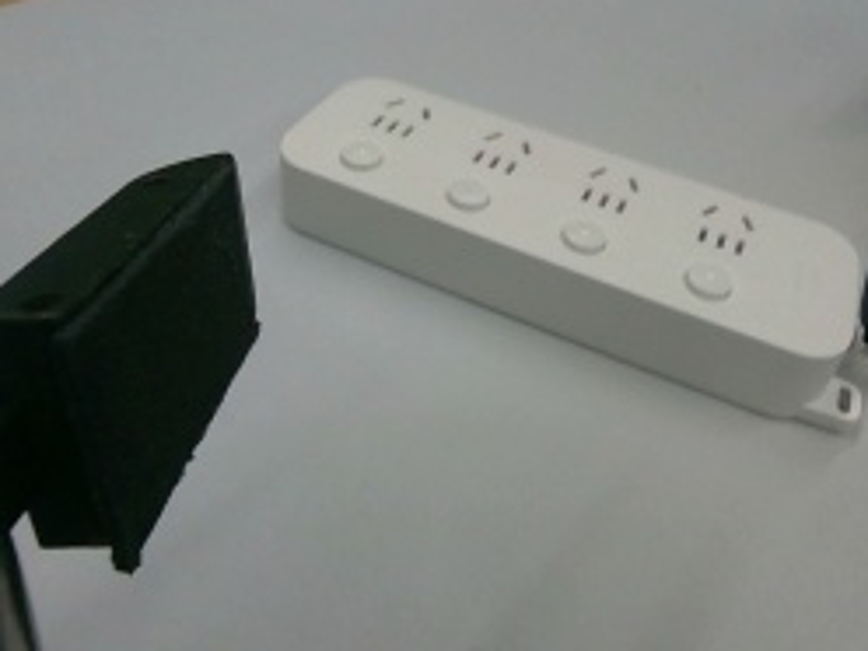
How long is the white power strip at (x=656, y=267) physically? Round it. Tell me briefly. -> It's about 20 centimetres long.
the depth at the round white button at (x=708, y=278)? Round it. Tell me briefly. -> Its depth is about 24 centimetres.
